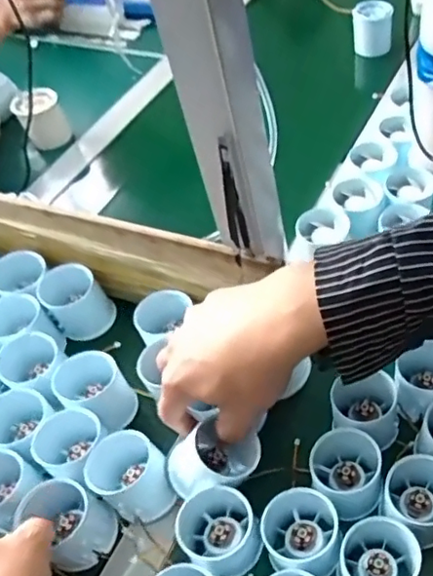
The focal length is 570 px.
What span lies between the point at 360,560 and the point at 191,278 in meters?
0.274

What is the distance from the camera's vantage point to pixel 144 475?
1.418ft

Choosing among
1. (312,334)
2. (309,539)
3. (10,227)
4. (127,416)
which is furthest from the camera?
(10,227)

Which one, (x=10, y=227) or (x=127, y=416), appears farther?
(x=10, y=227)

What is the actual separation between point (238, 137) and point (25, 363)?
28.4 centimetres

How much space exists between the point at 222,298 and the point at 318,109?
1.238 metres

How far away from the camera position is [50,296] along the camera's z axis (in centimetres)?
58.2

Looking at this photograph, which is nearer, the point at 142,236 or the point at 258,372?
the point at 258,372

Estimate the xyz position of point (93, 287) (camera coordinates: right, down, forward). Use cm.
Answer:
(-11.1, 0.5, 59.1)

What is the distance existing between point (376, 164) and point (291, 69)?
949 millimetres

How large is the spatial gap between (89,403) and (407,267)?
0.293 m

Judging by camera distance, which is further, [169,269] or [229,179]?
[169,269]

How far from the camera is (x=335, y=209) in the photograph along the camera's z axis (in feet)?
1.840

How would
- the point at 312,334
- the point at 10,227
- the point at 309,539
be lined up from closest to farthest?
the point at 312,334 < the point at 309,539 < the point at 10,227

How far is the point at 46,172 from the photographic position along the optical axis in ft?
2.843

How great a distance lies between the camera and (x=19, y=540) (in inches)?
14.34

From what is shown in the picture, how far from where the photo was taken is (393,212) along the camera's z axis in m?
0.555

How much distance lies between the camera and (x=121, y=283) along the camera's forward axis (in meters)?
0.584

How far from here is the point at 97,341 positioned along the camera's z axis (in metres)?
0.606

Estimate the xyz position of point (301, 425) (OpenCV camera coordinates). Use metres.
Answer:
(0.073, 0.117, 0.465)

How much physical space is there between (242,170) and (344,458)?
0.228 m

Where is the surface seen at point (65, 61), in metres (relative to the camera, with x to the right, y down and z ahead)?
(-0.236, -0.370, 1.109)

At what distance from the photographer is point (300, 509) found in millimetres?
407
